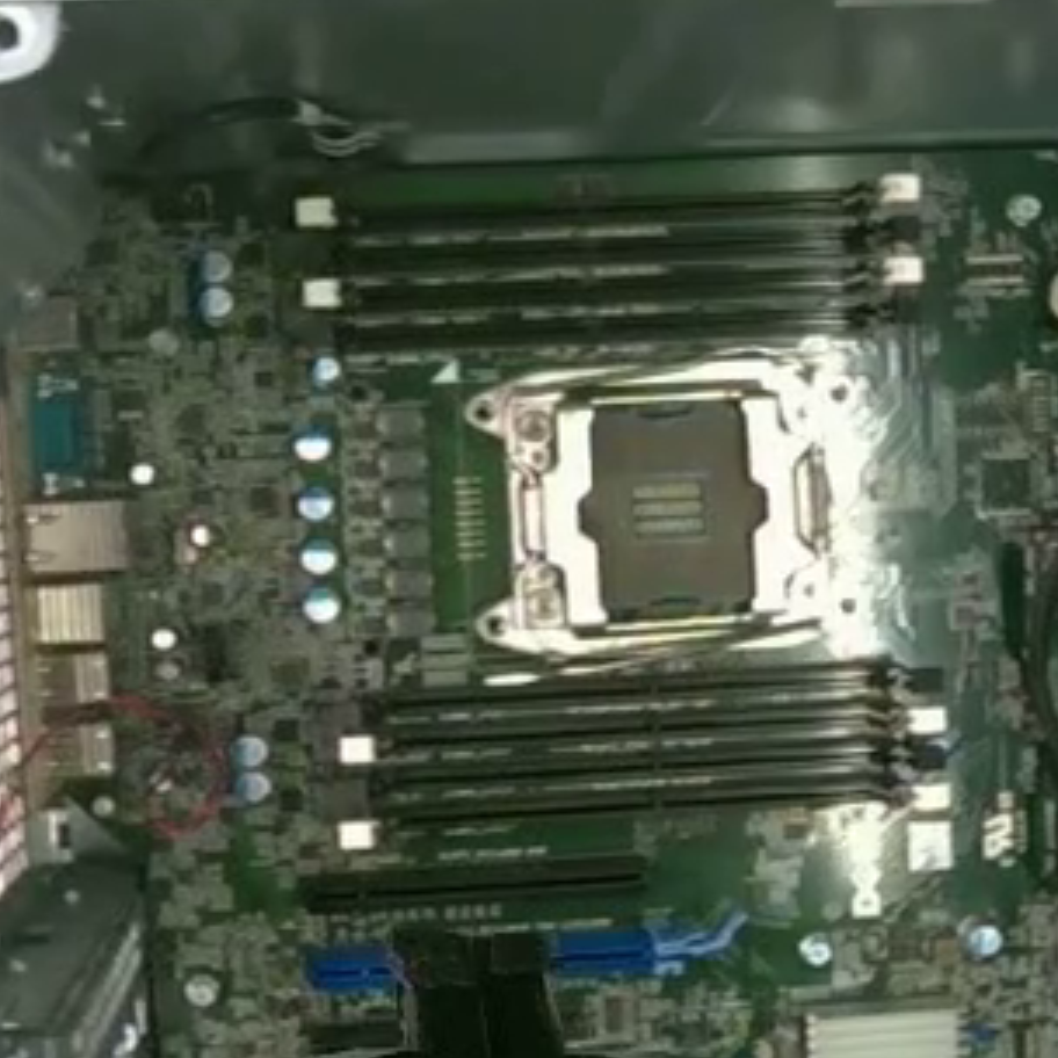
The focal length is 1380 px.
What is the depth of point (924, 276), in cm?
36.1
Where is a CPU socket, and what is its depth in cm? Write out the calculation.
Location: (669, 485)
Edge pixels: (511, 519), (830, 492)
Apparent size = √((830 − 511)² + (519 − 492)²) = 320 px
Actual size ≈ 8.5 cm
Depth = focal length × actual size / apparent size = 1380 × 8.5 / 320 = 36.7 cm
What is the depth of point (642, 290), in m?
0.358
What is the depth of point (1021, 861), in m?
0.371
